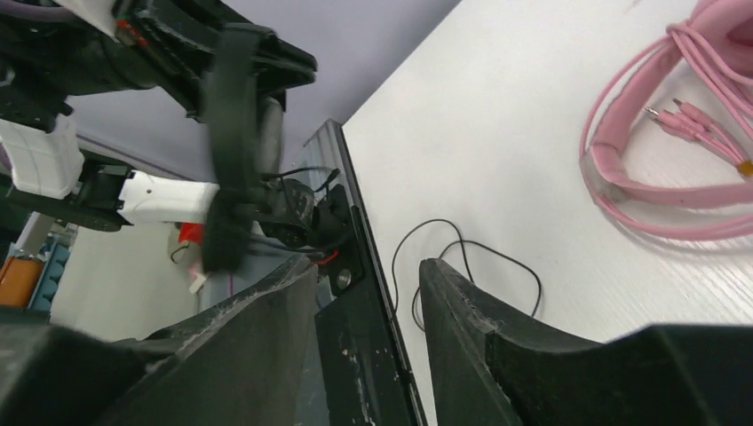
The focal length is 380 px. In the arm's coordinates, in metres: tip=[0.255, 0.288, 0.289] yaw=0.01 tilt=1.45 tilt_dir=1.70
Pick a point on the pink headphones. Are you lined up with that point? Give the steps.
Pink headphones: at (709, 40)
Where the gripper would land if lowered vertically: (600, 352)
Gap right in the picture ≈ 0.152 m
Gap up in the picture ≈ 0.192 m
Picture right, in the arm's axes = (cos(yaw), sin(yaw)) = (cos(0.01), sin(0.01)) = (1.000, 0.010)
Picture up, in the arm's axes = (-sin(yaw), cos(yaw)) = (-0.010, 1.000)
Move = gap right × picture right + gap up × picture up = 0.152 × (1.000, 0.010) + 0.192 × (-0.010, 1.000) = (0.150, 0.194) m
Target = tip + move = (0.255, 0.288) + (0.150, 0.194) = (0.405, 0.482) m
Length of the move = √(0.150² + 0.194²) = 0.245 m
Lined up (within 0.02 m)? 0.245 ≥ 0.02, so no
